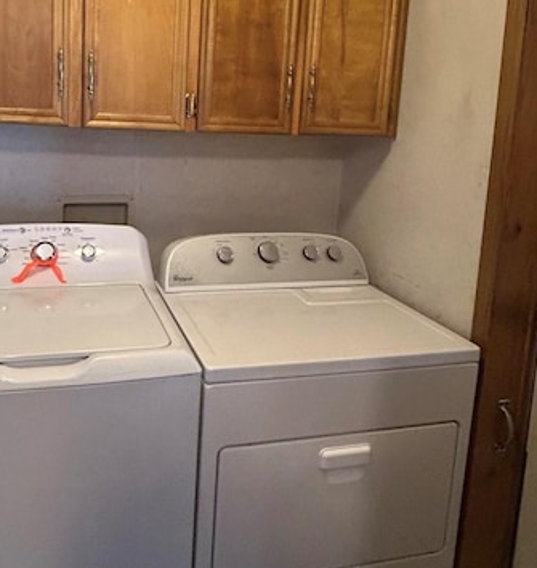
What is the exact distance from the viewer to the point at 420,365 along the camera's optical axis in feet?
5.20

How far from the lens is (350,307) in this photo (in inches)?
74.4

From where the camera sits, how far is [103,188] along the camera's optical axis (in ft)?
6.68

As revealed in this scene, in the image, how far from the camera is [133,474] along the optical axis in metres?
1.33

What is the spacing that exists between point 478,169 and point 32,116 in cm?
125

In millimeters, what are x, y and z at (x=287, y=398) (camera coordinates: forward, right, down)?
(1445, 38, 267)

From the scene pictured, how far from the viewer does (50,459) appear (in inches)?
49.2

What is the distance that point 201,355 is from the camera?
1.42 metres

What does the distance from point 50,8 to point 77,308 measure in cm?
83

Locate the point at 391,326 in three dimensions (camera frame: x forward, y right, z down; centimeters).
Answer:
(175, 34, 11)

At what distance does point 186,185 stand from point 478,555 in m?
1.48

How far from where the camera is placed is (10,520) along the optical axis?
49.1 inches

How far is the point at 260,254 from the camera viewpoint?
201 cm

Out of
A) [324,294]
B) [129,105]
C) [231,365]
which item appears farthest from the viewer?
[324,294]

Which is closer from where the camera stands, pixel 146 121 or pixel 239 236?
pixel 146 121

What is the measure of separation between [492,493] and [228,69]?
4.72ft

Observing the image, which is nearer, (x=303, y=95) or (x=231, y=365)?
(x=231, y=365)

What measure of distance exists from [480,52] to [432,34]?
221mm

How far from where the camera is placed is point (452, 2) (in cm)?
172

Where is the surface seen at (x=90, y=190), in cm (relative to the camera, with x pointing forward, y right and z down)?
(202, -64, -34)

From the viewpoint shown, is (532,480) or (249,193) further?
(249,193)

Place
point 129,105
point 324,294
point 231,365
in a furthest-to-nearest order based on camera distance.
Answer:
1. point 324,294
2. point 129,105
3. point 231,365

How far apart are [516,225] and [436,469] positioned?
678 millimetres
